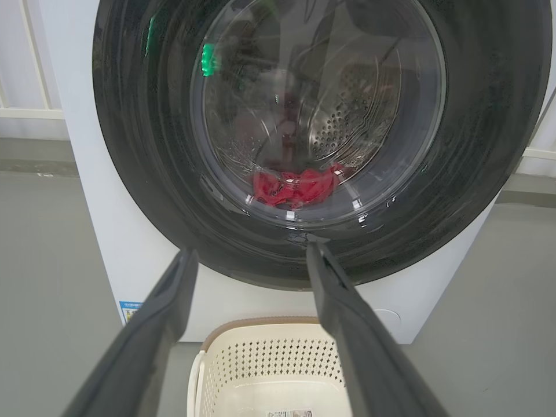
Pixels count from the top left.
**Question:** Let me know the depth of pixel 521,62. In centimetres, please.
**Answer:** 28.3 cm.

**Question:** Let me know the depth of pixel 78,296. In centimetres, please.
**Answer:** 59.9 cm.

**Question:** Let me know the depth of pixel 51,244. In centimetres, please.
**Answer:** 72.0 cm.

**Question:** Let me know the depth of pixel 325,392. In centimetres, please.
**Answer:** 50.7 cm.

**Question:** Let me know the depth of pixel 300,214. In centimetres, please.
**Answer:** 43.7 cm.

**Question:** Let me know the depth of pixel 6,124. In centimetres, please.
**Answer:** 100.6 cm.

